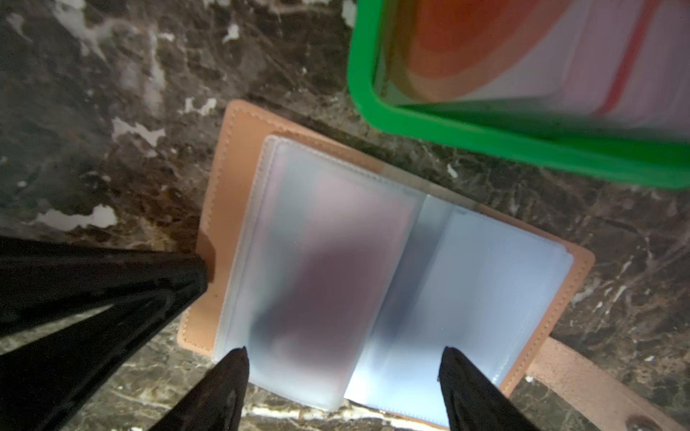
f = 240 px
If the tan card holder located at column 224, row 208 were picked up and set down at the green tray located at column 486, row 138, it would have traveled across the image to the right.
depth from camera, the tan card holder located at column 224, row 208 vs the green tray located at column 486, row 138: farther
